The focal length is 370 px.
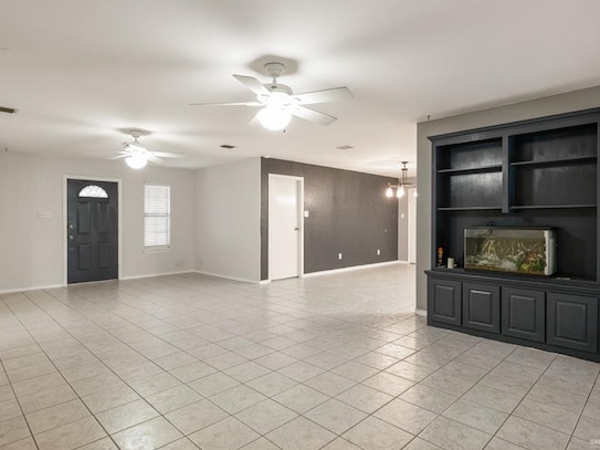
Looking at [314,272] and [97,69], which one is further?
[314,272]

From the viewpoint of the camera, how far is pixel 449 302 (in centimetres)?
414

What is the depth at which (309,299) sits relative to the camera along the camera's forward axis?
5.80 m

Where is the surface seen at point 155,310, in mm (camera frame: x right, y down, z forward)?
(-1987, 1167, 5104)

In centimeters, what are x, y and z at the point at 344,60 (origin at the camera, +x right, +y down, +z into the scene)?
(34, -125, 280)

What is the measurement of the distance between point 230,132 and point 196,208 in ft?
13.3

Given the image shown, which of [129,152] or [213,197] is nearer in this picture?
[129,152]

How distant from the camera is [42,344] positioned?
3.71 m

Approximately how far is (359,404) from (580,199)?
2926 millimetres

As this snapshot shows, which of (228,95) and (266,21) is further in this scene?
(228,95)

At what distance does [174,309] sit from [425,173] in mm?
3820

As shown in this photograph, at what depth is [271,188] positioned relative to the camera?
731 centimetres

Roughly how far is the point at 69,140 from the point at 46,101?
205cm

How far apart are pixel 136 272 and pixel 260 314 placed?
13.8 feet

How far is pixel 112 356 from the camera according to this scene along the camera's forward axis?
11.1ft

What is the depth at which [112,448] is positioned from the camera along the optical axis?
2.04 metres

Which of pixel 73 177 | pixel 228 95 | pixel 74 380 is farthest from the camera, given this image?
pixel 73 177

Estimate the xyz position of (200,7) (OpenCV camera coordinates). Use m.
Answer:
(-0.57, -1.24, 2.10)

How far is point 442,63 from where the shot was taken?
289 cm

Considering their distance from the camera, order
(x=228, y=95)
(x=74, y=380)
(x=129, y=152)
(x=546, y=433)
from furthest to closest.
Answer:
1. (x=129, y=152)
2. (x=228, y=95)
3. (x=74, y=380)
4. (x=546, y=433)

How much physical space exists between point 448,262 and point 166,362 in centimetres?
322

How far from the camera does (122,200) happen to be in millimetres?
7591

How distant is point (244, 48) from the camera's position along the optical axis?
259 cm
